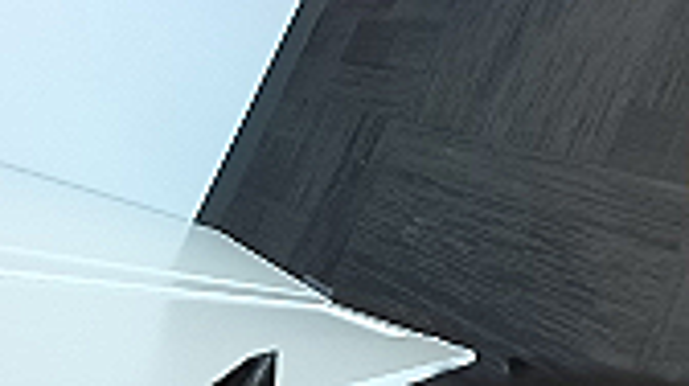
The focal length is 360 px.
Q1. Next: pixel (x=654, y=75) or the white panel at (x=125, y=125), which is closer to the camera?
A1. Pixel (x=654, y=75).

Q2. What distance is there between the white panel at (x=125, y=125) and pixel (x=654, y=75)? Use centimetres. A rough figure will do.
A2. 135 centimeters.

Q3. So how far away from us is pixel (x=79, y=145) in this picture? Use centimetres. A rough figure will do.
A3. 102 centimeters.

